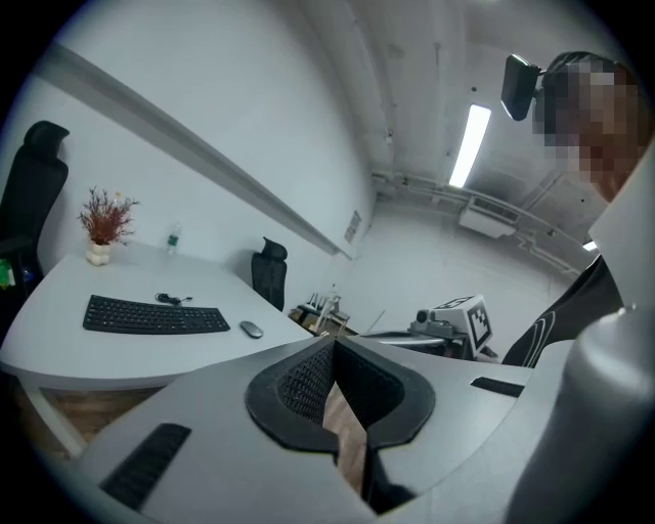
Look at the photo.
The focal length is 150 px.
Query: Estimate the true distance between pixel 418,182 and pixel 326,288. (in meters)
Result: 2.62 m.
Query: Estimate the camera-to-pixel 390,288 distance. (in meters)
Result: 2.92 m.
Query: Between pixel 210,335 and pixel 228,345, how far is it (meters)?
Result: 0.07 m.
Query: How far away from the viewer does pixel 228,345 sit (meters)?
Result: 0.39 m.
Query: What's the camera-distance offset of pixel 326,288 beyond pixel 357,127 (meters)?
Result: 1.12 m.
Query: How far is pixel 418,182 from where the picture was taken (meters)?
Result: 2.45 m.
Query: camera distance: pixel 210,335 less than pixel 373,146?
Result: Yes.
